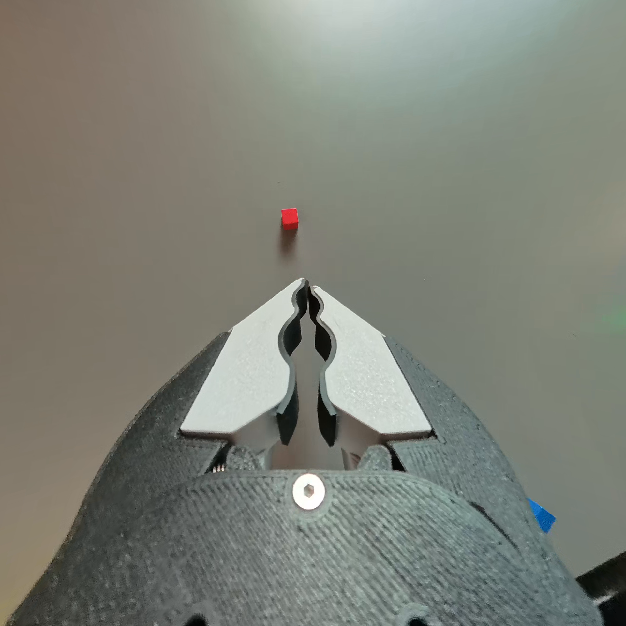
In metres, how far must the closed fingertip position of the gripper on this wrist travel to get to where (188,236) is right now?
0.094

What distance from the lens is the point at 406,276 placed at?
18.7cm

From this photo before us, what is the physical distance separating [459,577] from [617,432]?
0.833ft

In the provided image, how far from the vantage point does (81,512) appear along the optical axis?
51 mm

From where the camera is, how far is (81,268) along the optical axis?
16.8 cm

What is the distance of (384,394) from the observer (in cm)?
7.4

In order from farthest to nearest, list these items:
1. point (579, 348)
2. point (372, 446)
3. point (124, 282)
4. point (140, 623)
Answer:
point (579, 348), point (124, 282), point (372, 446), point (140, 623)

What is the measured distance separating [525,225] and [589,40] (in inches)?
6.61

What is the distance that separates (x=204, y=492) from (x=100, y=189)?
0.206m

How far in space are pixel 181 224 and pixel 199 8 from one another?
0.518 ft

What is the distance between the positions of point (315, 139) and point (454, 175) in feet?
0.348

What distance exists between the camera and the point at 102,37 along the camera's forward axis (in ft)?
0.589

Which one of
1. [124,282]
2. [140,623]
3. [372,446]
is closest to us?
[140,623]

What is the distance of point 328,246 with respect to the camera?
0.184m

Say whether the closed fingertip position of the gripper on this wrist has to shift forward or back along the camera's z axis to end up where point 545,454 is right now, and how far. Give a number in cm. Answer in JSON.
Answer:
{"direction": "forward", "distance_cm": 3.3}

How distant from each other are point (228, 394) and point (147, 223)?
155 millimetres

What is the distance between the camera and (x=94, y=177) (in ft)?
0.568

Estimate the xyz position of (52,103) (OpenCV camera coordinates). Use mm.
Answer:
(-173, -139, 174)

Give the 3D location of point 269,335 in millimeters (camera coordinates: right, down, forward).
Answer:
(-16, 8, 96)

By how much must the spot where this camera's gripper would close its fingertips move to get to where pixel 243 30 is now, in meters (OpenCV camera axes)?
(-0.050, -0.189, 0.036)

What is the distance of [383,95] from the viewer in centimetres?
19.5

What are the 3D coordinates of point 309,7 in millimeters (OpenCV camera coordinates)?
(-3, -226, 194)

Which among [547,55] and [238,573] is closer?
[238,573]

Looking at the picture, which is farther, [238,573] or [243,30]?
[243,30]

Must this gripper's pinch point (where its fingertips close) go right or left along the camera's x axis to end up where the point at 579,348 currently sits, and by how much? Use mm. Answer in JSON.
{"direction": "right", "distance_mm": 197}

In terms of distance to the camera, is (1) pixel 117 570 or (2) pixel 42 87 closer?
(1) pixel 117 570

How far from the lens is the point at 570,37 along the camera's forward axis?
0.693 feet
